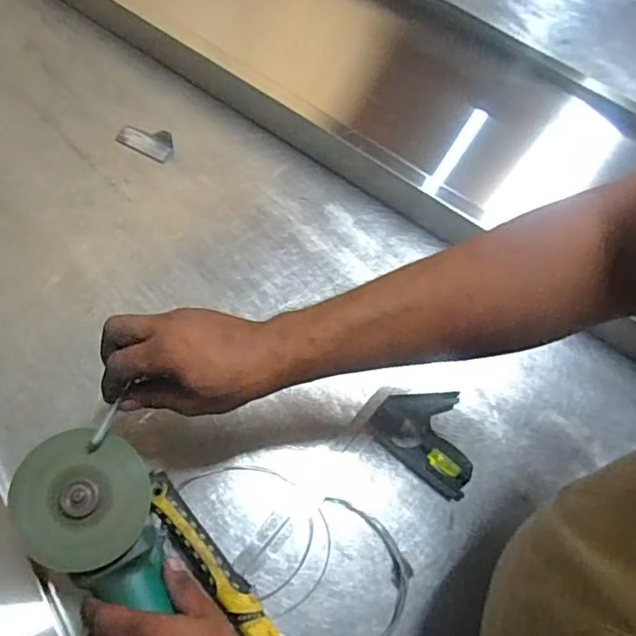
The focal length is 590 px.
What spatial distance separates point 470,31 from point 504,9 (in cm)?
7.2

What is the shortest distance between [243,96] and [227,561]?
0.516 meters

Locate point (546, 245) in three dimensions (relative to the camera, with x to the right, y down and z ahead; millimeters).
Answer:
(138, -43, 392)

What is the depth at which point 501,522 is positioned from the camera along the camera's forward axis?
542 millimetres

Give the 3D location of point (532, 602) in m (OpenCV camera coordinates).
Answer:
(0.117, 0.159, 0.336)

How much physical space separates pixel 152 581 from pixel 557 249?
369 mm

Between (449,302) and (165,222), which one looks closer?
(449,302)

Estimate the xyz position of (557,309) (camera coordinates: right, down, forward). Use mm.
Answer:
(147, -3, 394)

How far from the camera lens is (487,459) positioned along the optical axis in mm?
568

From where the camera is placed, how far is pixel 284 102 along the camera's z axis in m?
0.650

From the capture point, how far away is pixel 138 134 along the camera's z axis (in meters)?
0.659

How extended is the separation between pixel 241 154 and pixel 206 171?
0.046 metres

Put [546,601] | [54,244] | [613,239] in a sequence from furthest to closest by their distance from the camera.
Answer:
[54,244] > [613,239] > [546,601]

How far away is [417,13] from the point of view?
776mm

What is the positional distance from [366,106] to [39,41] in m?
0.412

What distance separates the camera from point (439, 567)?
0.520 m

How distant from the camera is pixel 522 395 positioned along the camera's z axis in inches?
23.53

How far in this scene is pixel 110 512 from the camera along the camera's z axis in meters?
0.418

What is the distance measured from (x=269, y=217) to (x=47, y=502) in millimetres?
371

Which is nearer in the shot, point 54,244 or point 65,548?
point 65,548

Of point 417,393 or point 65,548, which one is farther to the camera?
point 417,393

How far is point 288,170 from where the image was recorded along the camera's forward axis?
67.4 cm

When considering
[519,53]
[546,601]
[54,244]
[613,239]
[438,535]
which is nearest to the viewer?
[546,601]
